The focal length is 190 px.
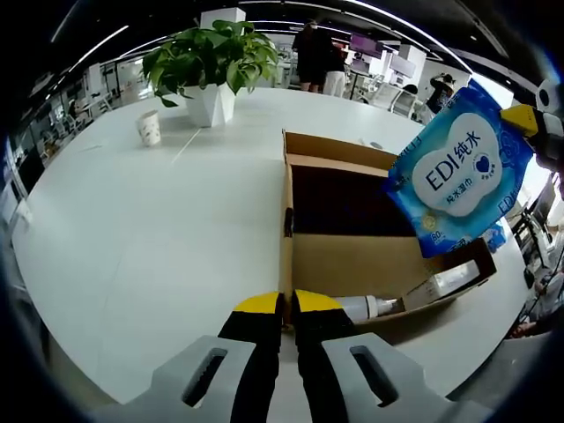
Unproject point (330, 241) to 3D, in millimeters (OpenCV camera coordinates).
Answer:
(56, 42, 238)

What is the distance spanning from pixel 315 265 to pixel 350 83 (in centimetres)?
319.1

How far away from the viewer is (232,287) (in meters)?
0.187

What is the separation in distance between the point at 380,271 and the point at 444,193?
130mm

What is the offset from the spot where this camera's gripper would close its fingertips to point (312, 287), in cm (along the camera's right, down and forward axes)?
(2.9, 3.5, 6.6)

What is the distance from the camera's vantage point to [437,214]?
14.4 centimetres

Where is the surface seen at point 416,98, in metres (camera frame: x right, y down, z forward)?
(2.107, -1.833, 2.097)

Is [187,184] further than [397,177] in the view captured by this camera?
Yes

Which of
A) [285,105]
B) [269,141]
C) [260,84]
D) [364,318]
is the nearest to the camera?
[364,318]

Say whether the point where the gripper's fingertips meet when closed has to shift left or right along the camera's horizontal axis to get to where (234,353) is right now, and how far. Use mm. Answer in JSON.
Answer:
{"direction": "left", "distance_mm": 17}

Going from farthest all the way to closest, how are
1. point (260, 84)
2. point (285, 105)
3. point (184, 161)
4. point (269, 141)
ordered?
point (260, 84) > point (285, 105) > point (269, 141) > point (184, 161)

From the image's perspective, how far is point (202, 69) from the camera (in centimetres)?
29.3

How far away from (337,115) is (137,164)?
652 mm

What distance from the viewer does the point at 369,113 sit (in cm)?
74.2

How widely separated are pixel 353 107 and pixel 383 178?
0.743m

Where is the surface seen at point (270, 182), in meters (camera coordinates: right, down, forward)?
(-0.031, -0.045, 0.310)

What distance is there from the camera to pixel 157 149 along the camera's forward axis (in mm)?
362

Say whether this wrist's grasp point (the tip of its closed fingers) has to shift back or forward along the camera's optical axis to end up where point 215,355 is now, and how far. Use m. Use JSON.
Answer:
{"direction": "back", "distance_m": 0.073}

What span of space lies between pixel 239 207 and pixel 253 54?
40.4 cm

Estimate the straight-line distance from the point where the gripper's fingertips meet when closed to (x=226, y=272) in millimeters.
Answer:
104

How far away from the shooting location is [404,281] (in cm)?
20.4

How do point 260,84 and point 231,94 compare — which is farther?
point 260,84

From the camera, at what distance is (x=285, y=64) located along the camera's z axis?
2.390 metres

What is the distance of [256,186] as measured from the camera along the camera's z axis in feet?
0.985

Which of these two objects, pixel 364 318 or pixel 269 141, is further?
pixel 269 141

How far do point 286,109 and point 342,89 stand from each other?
240.8 centimetres

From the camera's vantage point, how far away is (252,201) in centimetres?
27.7
